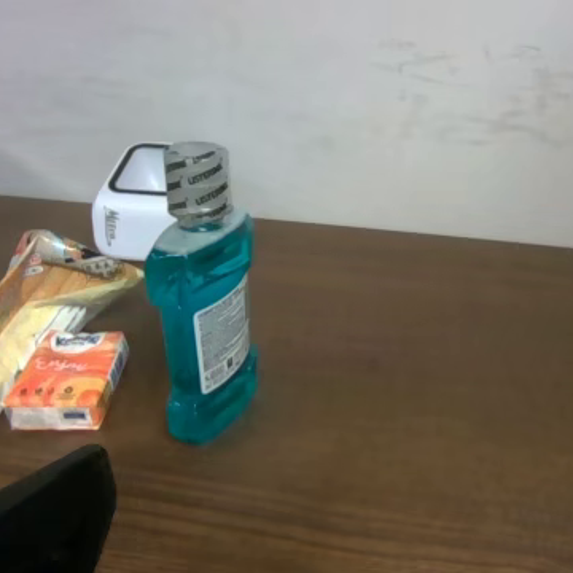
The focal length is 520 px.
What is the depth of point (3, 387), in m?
0.32
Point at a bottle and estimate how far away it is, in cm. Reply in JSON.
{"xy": [201, 255], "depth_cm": 26.3}
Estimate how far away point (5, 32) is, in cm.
56.3
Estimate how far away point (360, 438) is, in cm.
33.2
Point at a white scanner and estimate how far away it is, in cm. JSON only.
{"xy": [131, 215], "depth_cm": 49.8}
